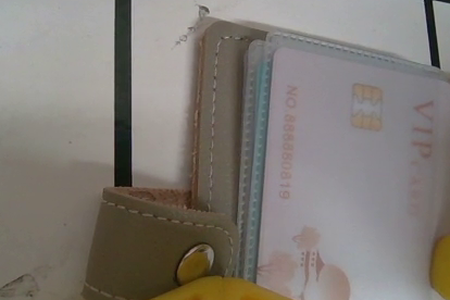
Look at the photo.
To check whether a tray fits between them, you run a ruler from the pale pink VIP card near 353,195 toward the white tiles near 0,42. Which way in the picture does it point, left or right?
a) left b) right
a
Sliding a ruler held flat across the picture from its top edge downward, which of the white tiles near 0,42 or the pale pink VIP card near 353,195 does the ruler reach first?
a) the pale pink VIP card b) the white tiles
b
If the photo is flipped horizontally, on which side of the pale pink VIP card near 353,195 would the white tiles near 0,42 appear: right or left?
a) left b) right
b
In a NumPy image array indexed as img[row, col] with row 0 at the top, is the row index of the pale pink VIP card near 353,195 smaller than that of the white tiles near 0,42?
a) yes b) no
b
